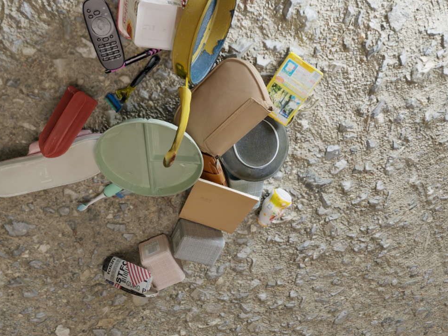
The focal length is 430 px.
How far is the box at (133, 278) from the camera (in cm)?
112.2
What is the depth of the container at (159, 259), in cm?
113.9
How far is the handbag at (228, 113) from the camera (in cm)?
89.3
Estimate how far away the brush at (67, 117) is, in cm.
83.1
